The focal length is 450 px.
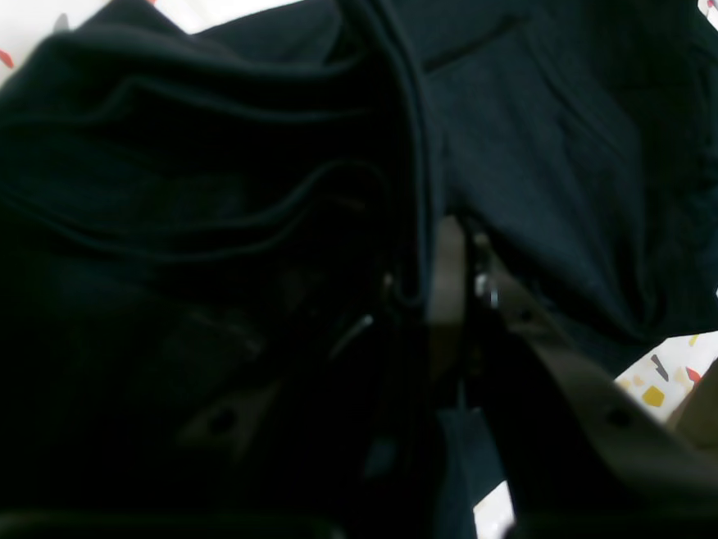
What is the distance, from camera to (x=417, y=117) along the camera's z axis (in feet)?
0.34

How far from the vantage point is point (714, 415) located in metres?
1.15

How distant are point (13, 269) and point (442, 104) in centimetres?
14.7

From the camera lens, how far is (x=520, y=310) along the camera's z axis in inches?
3.37

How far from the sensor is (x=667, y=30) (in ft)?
0.71

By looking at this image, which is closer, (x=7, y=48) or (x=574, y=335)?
(x=7, y=48)

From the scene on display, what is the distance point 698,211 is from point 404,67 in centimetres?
20.5

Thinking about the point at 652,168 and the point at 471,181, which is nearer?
the point at 471,181

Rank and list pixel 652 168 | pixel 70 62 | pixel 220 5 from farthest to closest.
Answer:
1. pixel 652 168
2. pixel 220 5
3. pixel 70 62

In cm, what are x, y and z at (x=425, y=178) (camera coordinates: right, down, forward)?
(1.6, -2.1, 10.4)

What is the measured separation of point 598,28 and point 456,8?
8.2 cm

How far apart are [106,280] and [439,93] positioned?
131mm

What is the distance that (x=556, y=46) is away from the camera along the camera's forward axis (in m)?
0.19

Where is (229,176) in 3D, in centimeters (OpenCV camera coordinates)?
(-4.0, -3.0, 15.0)

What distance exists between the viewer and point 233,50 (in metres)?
0.16

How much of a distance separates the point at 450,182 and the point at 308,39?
0.07 metres

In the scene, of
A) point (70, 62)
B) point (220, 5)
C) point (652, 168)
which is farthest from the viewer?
point (652, 168)

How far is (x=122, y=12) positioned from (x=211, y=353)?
0.367 ft

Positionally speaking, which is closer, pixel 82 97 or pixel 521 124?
pixel 82 97

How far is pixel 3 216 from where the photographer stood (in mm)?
136

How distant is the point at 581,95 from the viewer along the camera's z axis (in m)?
0.19

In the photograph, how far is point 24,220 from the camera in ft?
0.45

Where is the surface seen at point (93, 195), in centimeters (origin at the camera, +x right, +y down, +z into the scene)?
(-7.6, -2.2, 14.3)
